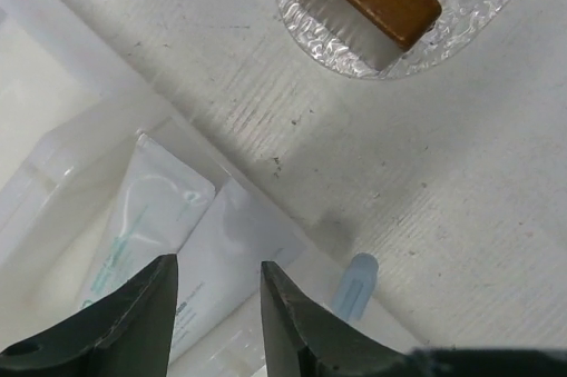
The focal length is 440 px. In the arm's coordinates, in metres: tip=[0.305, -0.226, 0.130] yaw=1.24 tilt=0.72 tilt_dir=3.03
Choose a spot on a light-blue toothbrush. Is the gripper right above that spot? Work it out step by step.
Light-blue toothbrush: at (354, 284)
Spot straight below the gripper: (249, 225)
Gap right in the picture ~ 0.052 m
Gap up in the picture ~ -0.025 m
Picture right, in the arm's axes = (cos(yaw), sin(yaw)) = (cos(1.24), sin(1.24)) = (0.325, 0.946)
Picture up, in the arm's axes = (-sin(yaw), cos(yaw)) = (-0.946, 0.325)
Move = gap right * picture right + gap up * picture up = 0.052 * (0.325, 0.946) + (-0.025) * (-0.946, 0.325) = (0.041, 0.041) m
Target = tip + move = (0.305, -0.226) + (0.041, 0.041) = (0.346, -0.185) m
Length of the move = sqrt(0.041**2 + 0.041**2) = 0.058 m
Lined up (within 0.02 m)? 0.058 >= 0.02, so no
